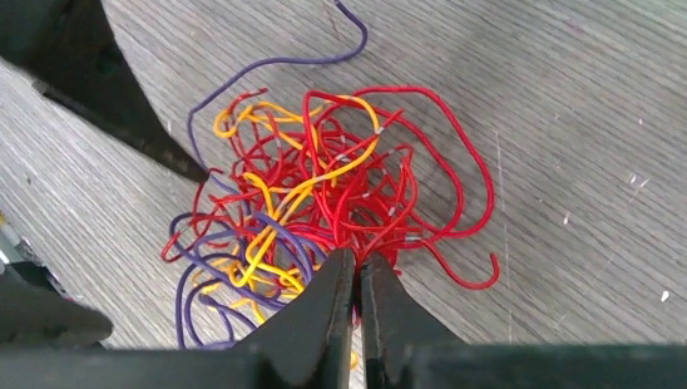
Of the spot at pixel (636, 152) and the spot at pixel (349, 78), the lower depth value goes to the spot at pixel (636, 152).
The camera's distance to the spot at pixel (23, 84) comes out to 0.298 m.
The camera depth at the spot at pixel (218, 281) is 0.229 m.
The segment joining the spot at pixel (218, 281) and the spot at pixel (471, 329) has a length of 0.108 m.
